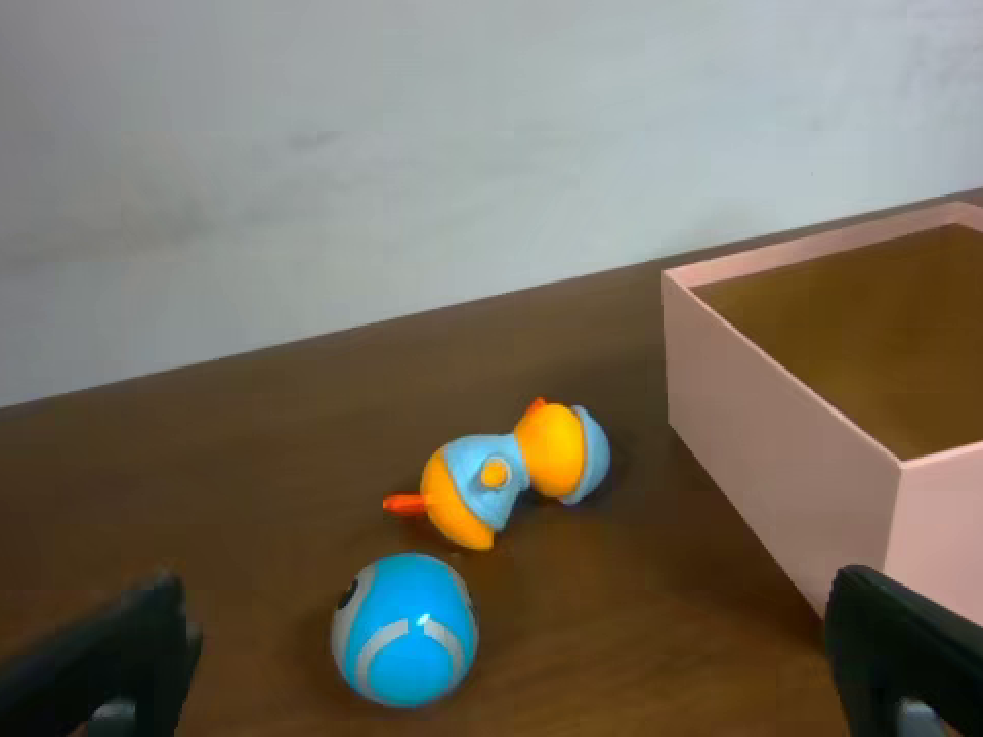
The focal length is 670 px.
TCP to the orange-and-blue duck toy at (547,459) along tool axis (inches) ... 9
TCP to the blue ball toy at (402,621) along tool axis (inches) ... 4
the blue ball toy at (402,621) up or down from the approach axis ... down
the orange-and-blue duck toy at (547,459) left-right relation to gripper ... right
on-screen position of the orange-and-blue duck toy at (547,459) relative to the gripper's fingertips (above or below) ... above
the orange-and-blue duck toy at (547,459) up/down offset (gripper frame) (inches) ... down by 5
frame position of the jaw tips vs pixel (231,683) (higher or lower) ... higher
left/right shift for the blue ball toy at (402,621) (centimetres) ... left by 4
